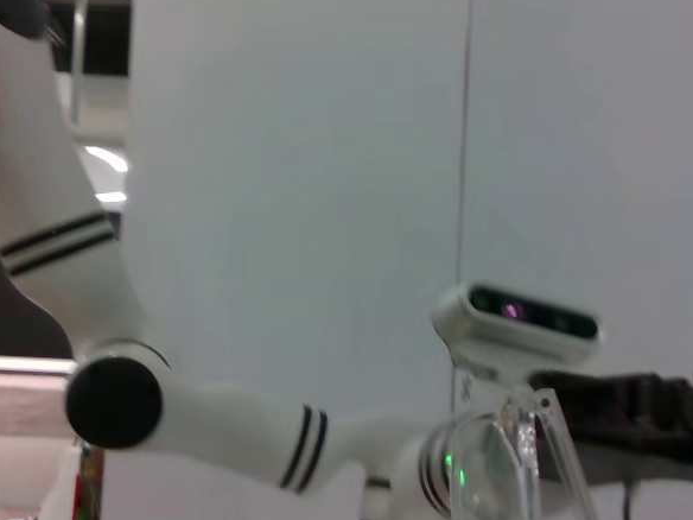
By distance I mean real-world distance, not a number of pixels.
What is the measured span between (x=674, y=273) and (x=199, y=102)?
0.545 m

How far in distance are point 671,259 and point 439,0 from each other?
37.4 cm

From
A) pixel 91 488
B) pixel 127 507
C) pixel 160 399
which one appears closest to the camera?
pixel 160 399

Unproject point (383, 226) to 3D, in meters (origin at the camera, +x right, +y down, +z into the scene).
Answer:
(0.041, -0.037, 0.782)

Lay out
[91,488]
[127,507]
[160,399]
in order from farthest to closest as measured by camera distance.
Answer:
[91,488] → [127,507] → [160,399]

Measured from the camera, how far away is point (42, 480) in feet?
9.337

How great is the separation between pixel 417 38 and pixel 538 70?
136 mm

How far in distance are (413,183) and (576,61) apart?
0.219m

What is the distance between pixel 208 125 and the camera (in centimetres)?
78.9

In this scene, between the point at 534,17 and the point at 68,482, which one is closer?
the point at 534,17

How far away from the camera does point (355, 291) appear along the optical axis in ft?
2.554

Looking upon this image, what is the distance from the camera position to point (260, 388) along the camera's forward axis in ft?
2.534

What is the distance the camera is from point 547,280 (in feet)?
2.550

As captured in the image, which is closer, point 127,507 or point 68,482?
point 127,507

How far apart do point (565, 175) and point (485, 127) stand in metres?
0.100

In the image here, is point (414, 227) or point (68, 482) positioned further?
point (68, 482)

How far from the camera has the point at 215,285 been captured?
78.0 cm

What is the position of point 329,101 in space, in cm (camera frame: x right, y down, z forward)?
(-1.9, -17.3, 78.7)

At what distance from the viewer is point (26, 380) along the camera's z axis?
4.072 metres

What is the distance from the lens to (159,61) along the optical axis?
79.2 centimetres

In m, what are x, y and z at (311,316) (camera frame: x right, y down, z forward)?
(-0.038, 0.061, 0.777)

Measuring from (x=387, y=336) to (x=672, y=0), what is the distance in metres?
0.476

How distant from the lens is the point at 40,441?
3294 mm
